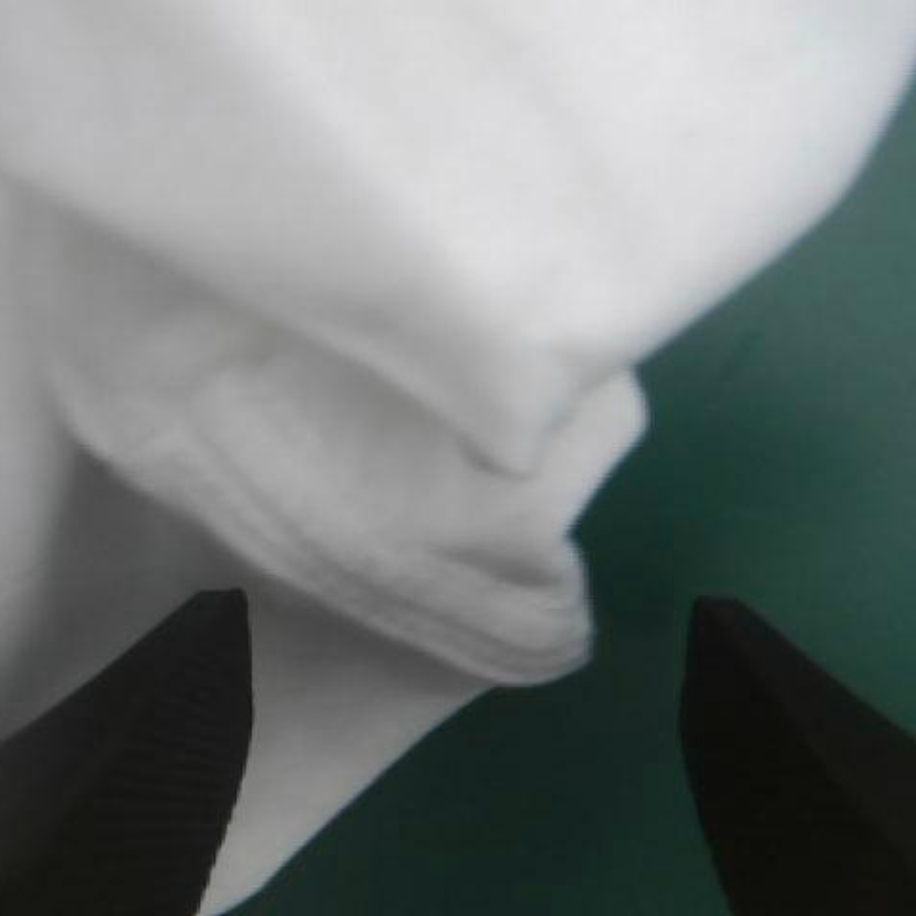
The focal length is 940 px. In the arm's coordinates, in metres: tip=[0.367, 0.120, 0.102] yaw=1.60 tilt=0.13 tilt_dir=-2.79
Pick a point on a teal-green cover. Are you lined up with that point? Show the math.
Teal-green cover: at (852, 466)
Spot straight below the gripper: (472, 607)
Offset right in the picture ≈ 0.053 m
Offset up in the picture ≈ 0.022 m
Picture right, in the arm's axes = (cos(yaw), sin(yaw)) = (cos(1.60), sin(1.60)) = (-0.029, 1.000)
Picture up, in the arm's axes = (-sin(yaw), cos(yaw)) = (-1.000, -0.029)
Move = offset right × picture right + offset up × picture up = 0.053 × (-0.029, 1.000) + 0.022 × (-1.000, -0.029) = (-0.024, 0.052) m
New position = tip + move = (0.367, 0.120) + (-0.024, 0.052) = (0.343, 0.172) m
Distance to move = √((-0.024)² + 0.052²) = 0.057 m
Lined up (within 0.02 m)? 0.057 ≥ 0.02, so no
